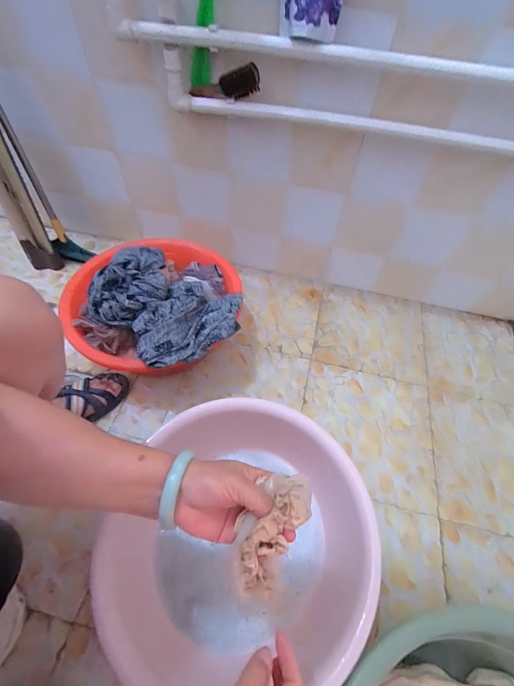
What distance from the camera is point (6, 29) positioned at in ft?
1.923

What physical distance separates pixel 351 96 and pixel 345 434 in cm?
66.7

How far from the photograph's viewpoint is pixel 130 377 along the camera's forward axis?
71.3cm

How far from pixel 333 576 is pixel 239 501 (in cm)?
30.2

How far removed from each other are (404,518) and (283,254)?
0.704 metres

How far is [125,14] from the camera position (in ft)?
1.623

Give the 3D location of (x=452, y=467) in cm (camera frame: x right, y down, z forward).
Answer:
(40.7, 26.0, 63.5)

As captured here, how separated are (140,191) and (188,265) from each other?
0.229 m

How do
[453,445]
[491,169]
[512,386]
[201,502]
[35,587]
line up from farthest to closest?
[512,386], [453,445], [491,169], [35,587], [201,502]

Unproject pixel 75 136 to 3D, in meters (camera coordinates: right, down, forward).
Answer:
(-0.413, -0.467, 0.706)

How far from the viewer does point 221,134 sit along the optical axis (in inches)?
25.06

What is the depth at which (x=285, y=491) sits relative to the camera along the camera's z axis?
311 millimetres

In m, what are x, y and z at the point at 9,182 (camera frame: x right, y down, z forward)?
(-0.559, -0.363, 0.704)

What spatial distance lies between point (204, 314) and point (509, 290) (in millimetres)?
781

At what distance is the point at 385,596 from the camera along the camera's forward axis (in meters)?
0.530

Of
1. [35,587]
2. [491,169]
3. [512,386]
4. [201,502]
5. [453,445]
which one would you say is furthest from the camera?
[512,386]

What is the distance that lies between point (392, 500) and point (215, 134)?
82.3cm

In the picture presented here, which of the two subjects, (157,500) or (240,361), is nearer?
(157,500)

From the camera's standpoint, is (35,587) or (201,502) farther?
(35,587)

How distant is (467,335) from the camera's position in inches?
33.21

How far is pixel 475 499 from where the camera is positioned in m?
0.597

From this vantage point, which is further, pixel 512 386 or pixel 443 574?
pixel 512 386

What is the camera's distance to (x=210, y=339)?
2.011 feet
